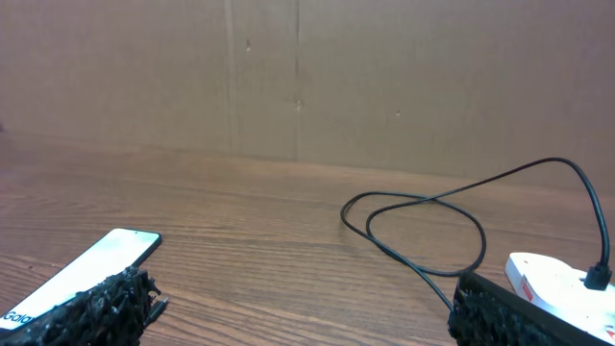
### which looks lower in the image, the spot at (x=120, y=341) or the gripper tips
In the image, the spot at (x=120, y=341) appears lower than the gripper tips.

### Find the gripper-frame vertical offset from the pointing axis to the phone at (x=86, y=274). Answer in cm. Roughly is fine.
In the end effector's frame, the vertical correction needed to align with the phone at (x=86, y=274) is 18 centimeters down.

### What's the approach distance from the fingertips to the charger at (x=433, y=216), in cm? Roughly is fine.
That'd be 33 centimeters.

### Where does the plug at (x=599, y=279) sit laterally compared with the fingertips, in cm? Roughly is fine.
Maybe 27 centimeters to the right.

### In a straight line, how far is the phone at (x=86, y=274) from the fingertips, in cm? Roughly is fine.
About 36 centimeters.

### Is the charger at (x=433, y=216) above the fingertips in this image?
Yes.

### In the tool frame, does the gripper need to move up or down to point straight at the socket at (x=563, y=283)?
To aim directly at the socket at (x=563, y=283), the end effector must shift, in its own frame, down.

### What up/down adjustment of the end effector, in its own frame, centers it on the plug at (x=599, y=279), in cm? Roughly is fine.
The up/down offset of the plug at (x=599, y=279) from the tool axis, in the end effector's frame, is 13 centimeters down.

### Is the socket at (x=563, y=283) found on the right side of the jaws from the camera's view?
Yes.

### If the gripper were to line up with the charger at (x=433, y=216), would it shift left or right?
I'm going with right.

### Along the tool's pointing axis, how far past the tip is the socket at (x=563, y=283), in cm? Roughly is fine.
The socket at (x=563, y=283) is 15 centimeters ahead.

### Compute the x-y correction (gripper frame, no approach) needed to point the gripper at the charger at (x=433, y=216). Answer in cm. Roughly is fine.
You'd move 19 centimeters to the right and 18 centimeters down.

